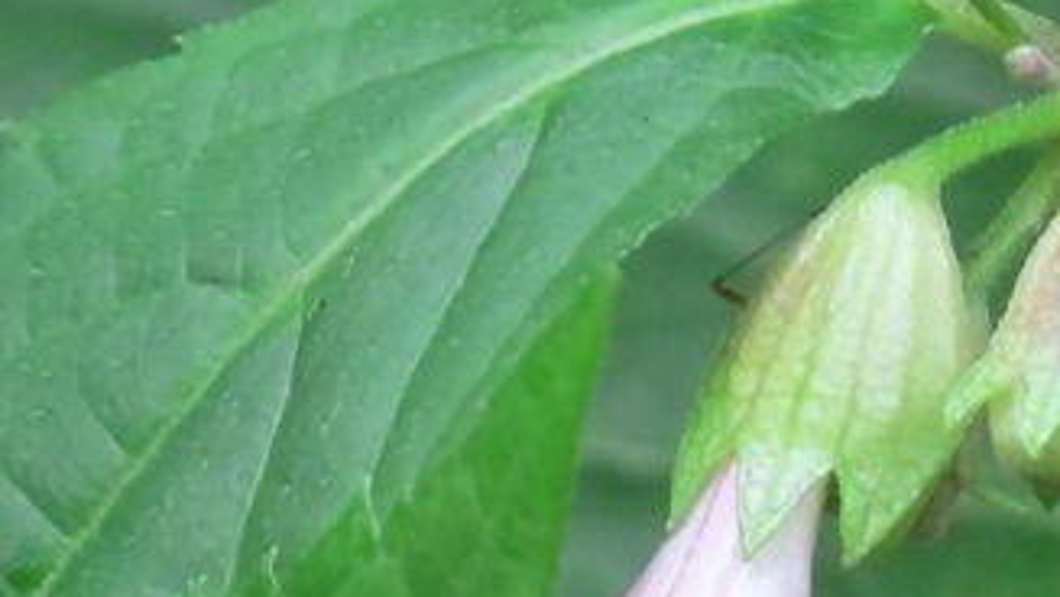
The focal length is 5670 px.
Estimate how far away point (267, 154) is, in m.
0.176
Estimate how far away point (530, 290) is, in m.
0.166
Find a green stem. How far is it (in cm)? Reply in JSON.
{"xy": [1035, 121], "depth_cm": 17.1}
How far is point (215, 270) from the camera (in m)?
0.173
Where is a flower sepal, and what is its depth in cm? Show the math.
Location: (844, 371)
Opposite edges: (753, 549), (928, 183)
Apparent size = sqrt((928 - 753)^2 + (549 - 183)^2) = 406 px
Physical size: about 1.2 cm
Depth = focal length * physical size / apparent size = 5670 * 1.2 / 406 = 16.8 cm
